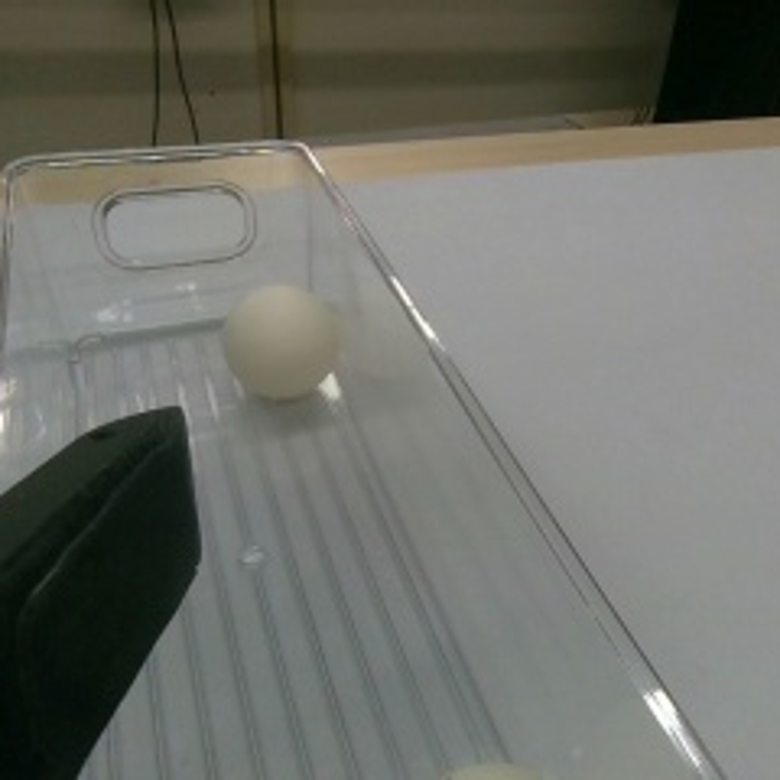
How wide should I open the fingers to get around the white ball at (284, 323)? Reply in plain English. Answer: Width-wise, the white ball at (284, 323) comes in at 0.039 meters.
